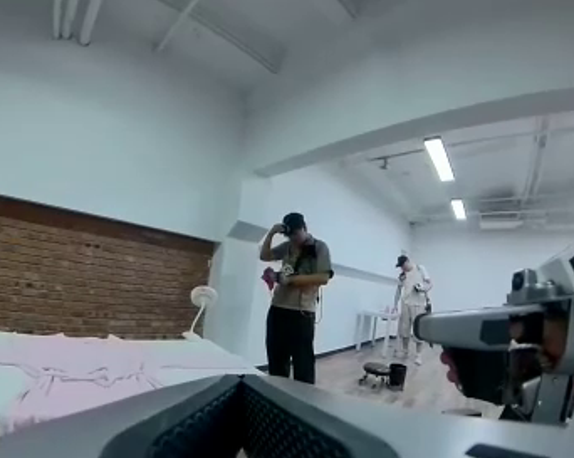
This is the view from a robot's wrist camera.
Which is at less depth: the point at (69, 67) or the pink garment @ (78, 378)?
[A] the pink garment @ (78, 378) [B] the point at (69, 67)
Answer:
A
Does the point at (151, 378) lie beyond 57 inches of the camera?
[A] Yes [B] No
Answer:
B
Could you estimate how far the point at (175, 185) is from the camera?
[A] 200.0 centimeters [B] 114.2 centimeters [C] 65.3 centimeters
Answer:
A
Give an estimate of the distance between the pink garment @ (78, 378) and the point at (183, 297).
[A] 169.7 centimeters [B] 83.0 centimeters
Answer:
A
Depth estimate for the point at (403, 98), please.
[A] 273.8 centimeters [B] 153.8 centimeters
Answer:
B
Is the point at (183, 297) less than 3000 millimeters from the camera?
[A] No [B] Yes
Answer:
B
